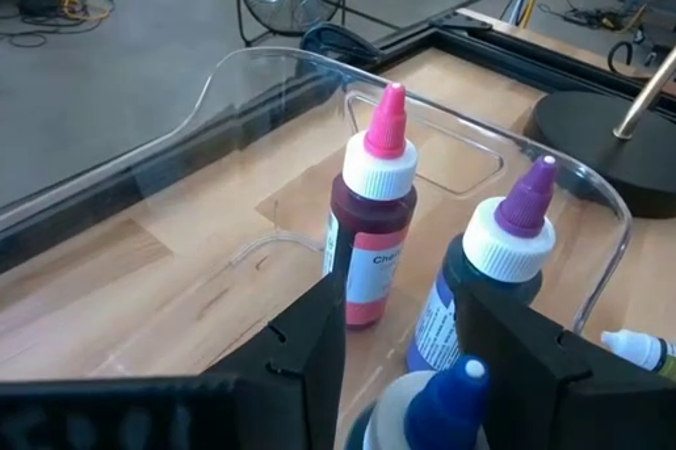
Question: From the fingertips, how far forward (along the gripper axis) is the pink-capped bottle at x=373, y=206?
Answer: About 0.055 meters along the axis.

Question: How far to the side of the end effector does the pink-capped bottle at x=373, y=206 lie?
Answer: My estimate is 0.008 meters to the left.

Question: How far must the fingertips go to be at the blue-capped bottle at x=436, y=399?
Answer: Around 0.033 meters to the blue-capped bottle at x=436, y=399.

